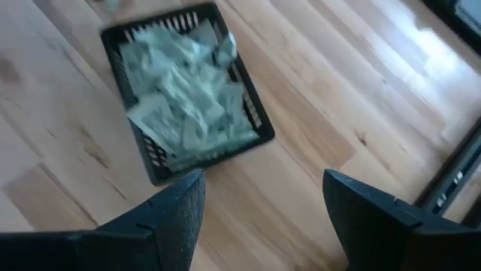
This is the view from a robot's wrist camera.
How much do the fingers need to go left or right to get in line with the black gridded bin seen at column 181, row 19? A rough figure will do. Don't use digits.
Left three inches
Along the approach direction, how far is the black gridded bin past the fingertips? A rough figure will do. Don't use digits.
Seven inches
